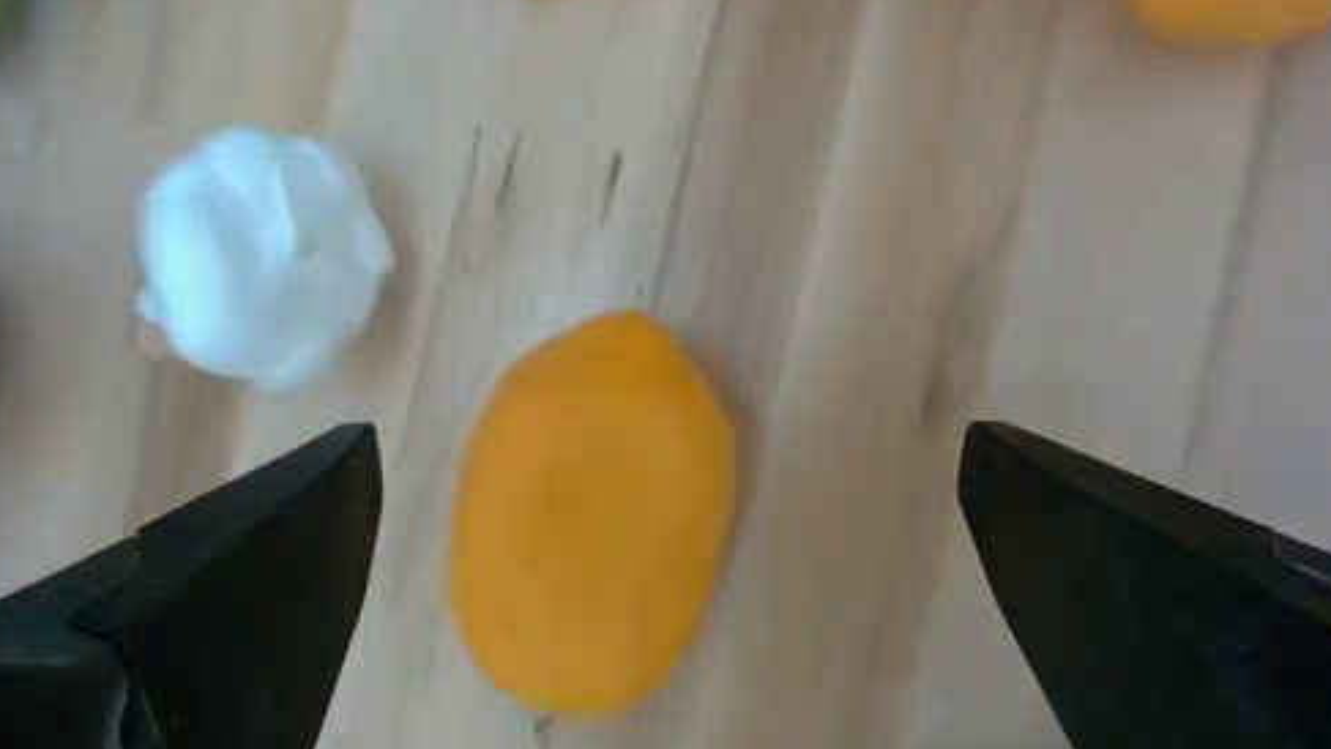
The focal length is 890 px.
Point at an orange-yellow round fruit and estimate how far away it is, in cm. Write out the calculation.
Pixel: (597, 474)
Endpoints: (553, 709), (632, 313)
Size in pixels = √((632 - 553)² + (709 - 313)²) = 404 px
Actual size ≈ 7.8 cm
Depth = focal length × actual size / size in pixels = 890 × 7.8 / 404 = 17.2 cm
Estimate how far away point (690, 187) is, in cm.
21.5
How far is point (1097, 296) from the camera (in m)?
0.20
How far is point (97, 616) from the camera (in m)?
0.06
